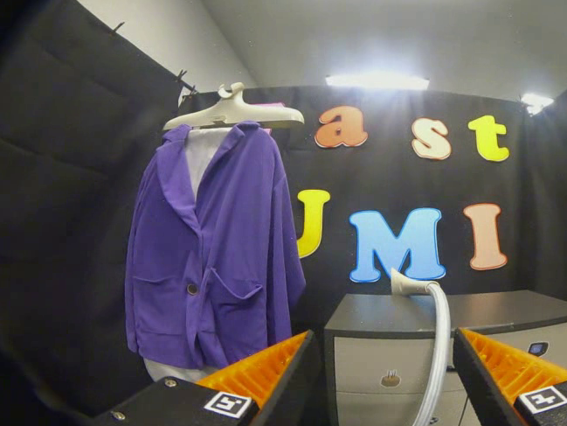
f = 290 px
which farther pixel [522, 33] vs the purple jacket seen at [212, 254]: pixel [522, 33]
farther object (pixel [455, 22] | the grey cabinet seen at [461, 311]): pixel [455, 22]
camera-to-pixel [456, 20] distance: 1.57 meters
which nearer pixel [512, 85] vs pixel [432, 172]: pixel [432, 172]
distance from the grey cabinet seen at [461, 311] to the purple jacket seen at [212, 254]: 0.50 meters
